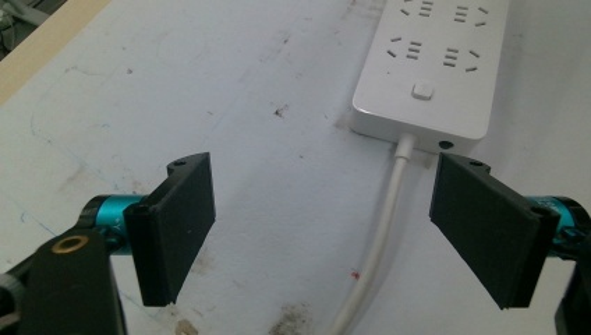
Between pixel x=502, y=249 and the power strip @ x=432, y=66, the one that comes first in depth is pixel x=502, y=249.
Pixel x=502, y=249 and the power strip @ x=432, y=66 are one hundred sixty-six millimetres apart.
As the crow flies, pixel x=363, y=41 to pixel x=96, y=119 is two hundred forty-three millimetres.
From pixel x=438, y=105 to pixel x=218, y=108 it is one hundred sixty-eight millimetres.
